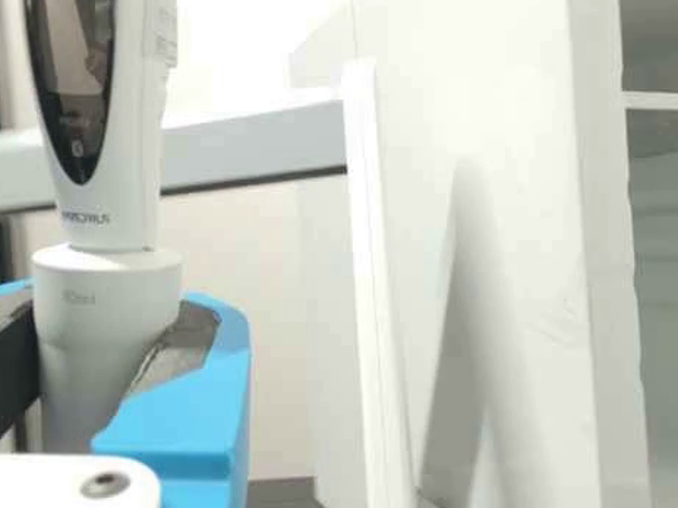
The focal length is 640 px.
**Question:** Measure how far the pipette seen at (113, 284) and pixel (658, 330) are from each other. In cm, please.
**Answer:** Somewhere around 61.6cm.

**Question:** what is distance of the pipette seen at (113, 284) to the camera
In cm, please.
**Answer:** I'd estimate 10.6cm.

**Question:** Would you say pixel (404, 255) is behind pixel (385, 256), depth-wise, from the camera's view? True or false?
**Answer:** True

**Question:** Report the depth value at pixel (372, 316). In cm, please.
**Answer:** The camera is 32.3cm from pixel (372, 316).

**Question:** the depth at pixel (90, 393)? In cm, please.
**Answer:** 11.2cm or so.

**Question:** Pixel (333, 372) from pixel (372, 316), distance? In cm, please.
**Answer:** Estimated: 27.5cm.

